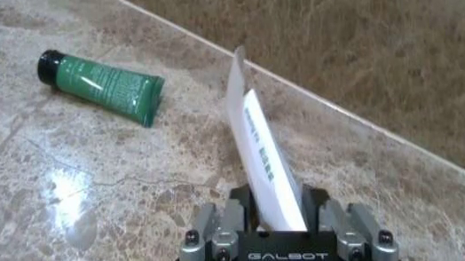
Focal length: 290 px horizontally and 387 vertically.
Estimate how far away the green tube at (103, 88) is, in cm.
23.5
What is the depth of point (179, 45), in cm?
31.9
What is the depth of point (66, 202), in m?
0.20
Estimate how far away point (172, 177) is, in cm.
22.7
